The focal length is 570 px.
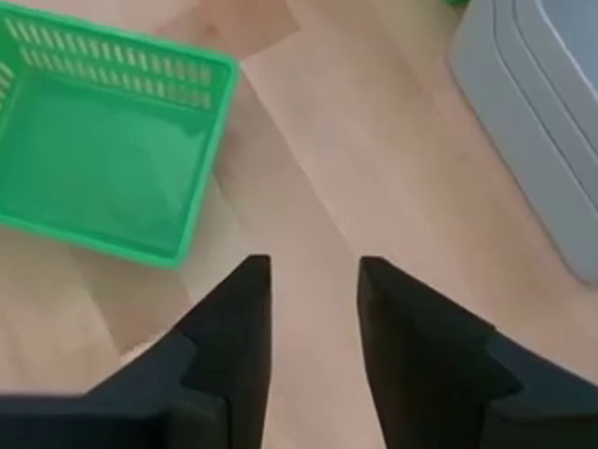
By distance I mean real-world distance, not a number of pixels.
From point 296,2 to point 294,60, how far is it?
42 mm

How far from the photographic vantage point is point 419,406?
3.11 inches

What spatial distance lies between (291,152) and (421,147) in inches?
3.24

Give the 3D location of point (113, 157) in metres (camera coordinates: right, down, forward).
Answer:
(-0.111, -0.040, 0.329)

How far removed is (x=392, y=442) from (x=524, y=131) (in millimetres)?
265

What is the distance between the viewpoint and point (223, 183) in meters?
0.341

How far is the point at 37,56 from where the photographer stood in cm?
31.7

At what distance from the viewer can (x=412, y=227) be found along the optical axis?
1.140 ft

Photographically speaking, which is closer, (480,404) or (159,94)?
(480,404)

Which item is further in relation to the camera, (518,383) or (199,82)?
(199,82)

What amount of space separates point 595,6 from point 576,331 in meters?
0.191

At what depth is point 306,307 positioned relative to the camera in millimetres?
331

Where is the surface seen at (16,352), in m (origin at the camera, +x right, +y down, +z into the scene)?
(-0.158, 0.072, 0.307)

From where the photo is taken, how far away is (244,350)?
0.077 meters

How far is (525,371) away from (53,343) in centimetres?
29.7

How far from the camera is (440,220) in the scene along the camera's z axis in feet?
1.150

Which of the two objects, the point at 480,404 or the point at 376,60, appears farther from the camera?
the point at 376,60

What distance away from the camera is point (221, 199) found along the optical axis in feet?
1.113

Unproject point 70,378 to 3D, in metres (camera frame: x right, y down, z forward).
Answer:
(-0.126, 0.085, 0.306)

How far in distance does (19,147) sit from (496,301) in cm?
29.8

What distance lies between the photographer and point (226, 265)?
332 millimetres
